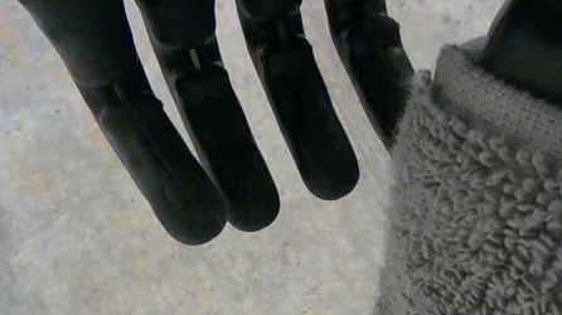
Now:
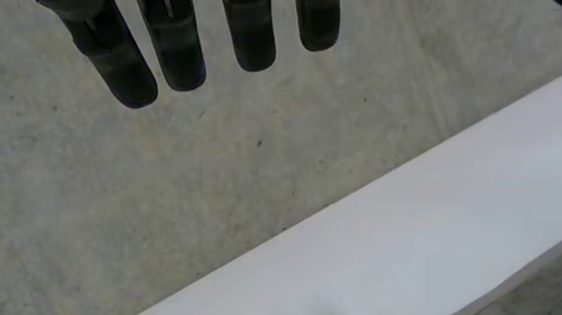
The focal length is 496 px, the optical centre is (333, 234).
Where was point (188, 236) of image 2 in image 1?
out of view
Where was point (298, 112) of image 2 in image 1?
[323, 313]
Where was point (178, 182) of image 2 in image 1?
out of view
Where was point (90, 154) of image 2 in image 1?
out of view
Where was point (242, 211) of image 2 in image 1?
out of view
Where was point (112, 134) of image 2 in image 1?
out of view
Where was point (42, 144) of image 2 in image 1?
out of view
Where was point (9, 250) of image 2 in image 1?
out of view
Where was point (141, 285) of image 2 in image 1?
out of view
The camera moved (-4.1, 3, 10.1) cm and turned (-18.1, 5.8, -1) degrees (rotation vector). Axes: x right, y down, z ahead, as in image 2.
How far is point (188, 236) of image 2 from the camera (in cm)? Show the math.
In image 1: out of view, so can't triangulate
Estimated depth ≈ 52.9 cm
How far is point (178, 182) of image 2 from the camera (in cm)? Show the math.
In image 1: out of view, so can't triangulate
Estimated depth ≈ 51.3 cm
